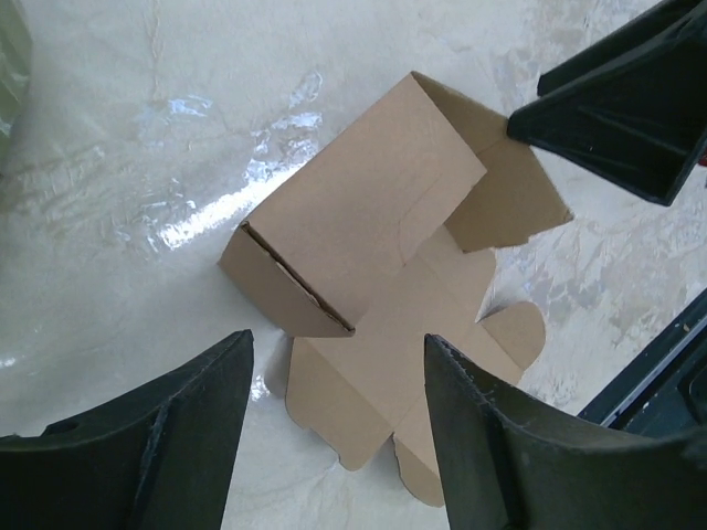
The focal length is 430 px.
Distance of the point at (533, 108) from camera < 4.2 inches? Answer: No
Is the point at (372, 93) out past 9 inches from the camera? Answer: Yes
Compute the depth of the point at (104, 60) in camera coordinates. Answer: Around 9.3 inches
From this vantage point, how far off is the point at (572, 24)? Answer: Around 14.7 inches
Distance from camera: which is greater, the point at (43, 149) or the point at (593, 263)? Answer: The point at (593, 263)
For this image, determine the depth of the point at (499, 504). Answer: Around 2.8 inches
